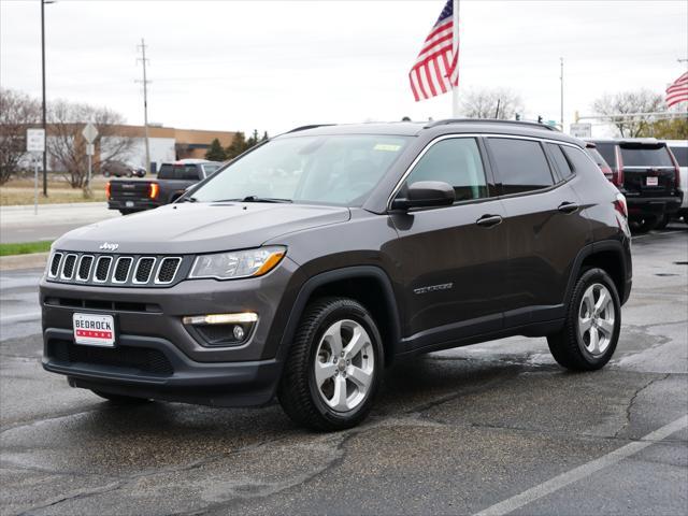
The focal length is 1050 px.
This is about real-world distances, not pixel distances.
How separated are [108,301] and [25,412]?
4.96 feet

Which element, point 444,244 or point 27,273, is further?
point 27,273

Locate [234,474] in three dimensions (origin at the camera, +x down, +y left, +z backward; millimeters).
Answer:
(1065, 537, -5176)

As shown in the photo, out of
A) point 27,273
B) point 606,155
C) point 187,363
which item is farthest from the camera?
point 606,155

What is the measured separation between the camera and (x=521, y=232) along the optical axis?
23.8 feet

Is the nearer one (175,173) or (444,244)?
(444,244)

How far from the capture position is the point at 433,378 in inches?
301

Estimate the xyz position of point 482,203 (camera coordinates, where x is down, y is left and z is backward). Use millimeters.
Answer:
(-363, -924, -7039)

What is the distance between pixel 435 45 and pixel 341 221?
17.6m

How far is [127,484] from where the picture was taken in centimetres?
504

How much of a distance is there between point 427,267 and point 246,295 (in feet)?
4.73

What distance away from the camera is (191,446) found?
18.9 ft

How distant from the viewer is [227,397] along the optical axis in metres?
5.59

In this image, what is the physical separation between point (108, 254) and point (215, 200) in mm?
1296

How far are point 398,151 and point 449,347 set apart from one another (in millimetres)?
1312

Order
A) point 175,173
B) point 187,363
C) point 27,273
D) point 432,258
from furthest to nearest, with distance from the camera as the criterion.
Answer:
point 175,173
point 27,273
point 432,258
point 187,363

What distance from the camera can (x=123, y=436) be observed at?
6.00 metres

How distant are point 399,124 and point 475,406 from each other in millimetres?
1962

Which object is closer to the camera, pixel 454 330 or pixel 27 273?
pixel 454 330

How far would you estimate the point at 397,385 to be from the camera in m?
7.41

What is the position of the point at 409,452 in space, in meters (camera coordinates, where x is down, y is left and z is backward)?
(1.03, -0.34, -5.57)

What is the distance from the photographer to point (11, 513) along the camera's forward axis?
183 inches

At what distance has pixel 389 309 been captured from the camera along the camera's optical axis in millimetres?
6242
